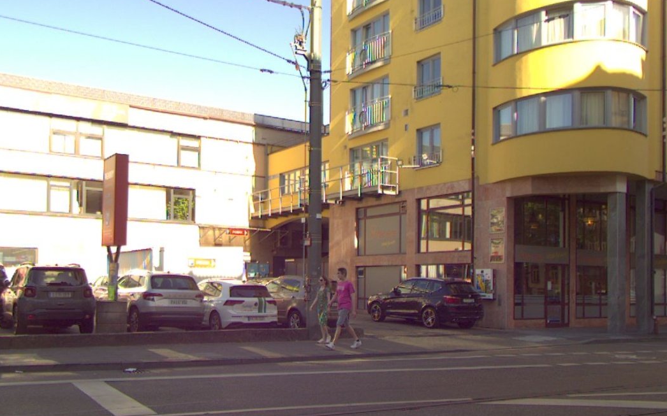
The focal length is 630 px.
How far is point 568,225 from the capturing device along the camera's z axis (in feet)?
83.1

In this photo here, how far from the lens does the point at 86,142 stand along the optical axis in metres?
32.2

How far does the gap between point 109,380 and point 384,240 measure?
19556 mm

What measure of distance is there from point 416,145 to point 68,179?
57.5 ft

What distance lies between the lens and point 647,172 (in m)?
23.2

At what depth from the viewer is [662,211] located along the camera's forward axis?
29.7m

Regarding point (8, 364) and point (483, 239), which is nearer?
point (8, 364)

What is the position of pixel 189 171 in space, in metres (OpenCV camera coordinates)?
(-8.20, -2.05, 35.30)

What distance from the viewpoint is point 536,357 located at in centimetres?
1449

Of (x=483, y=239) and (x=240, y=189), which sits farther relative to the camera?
(x=240, y=189)

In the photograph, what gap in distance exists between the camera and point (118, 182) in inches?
542

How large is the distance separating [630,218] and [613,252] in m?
1.97

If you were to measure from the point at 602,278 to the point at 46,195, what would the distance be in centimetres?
2491

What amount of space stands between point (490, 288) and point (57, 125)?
22476mm

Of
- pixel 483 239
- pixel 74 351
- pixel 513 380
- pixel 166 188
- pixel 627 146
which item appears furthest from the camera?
pixel 166 188

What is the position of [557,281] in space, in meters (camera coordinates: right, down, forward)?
(8.22, 2.70, 24.87)

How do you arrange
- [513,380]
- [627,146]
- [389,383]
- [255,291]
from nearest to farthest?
[389,383], [513,380], [255,291], [627,146]

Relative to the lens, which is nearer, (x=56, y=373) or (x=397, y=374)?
(x=56, y=373)

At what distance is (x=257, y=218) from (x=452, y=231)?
13586 millimetres

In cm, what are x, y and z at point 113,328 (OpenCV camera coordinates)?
(-500, 262, 1360)

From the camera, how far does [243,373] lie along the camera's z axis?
1046 cm

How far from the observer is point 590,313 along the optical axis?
25811 mm

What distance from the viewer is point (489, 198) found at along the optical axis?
77.5 feet
